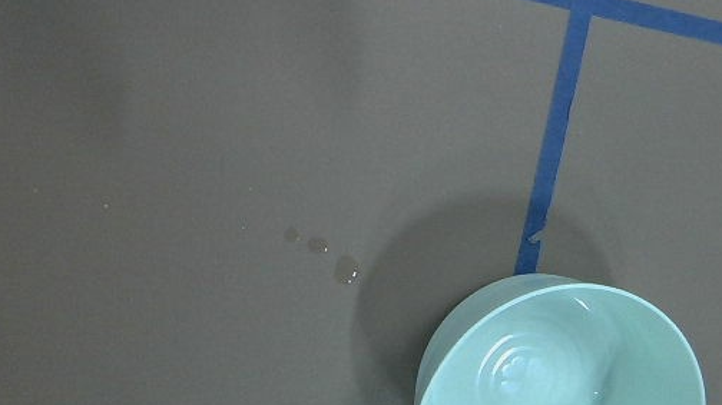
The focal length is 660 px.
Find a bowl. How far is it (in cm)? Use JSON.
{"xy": [550, 365], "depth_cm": 29.4}
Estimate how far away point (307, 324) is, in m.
0.28
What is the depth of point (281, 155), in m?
0.27
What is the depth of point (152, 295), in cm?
26.1
